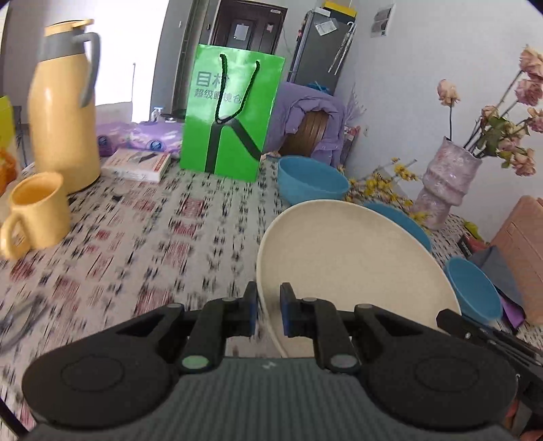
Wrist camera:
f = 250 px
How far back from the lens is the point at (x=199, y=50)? approximately 383 millimetres
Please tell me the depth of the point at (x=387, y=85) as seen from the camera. approximately 1535 millimetres
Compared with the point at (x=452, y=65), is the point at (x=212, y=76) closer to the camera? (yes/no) yes
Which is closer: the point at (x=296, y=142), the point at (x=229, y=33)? the point at (x=296, y=142)
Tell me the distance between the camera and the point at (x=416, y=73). approximately 1177 millimetres
